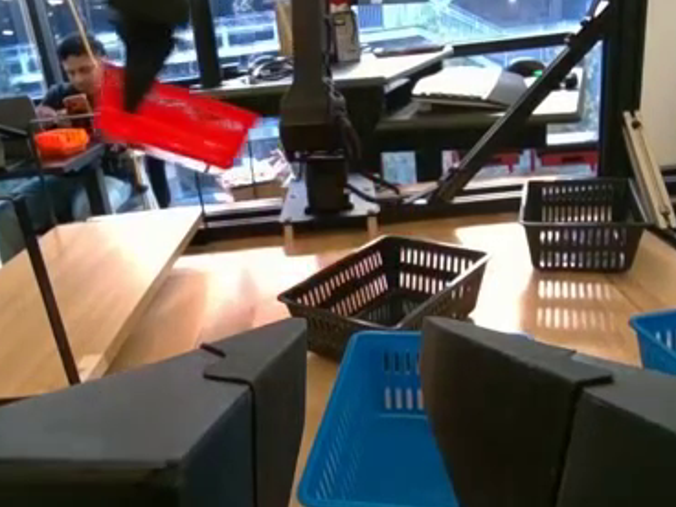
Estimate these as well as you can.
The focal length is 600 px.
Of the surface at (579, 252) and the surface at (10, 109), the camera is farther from the surface at (10, 109).
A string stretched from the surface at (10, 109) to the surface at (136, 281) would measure 107 cm.
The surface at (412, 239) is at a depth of 61 cm.
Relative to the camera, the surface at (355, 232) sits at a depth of 89 cm.
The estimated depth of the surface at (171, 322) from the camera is 66 cm.
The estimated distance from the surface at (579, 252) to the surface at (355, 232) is 32 cm.
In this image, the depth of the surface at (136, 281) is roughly 63 cm.
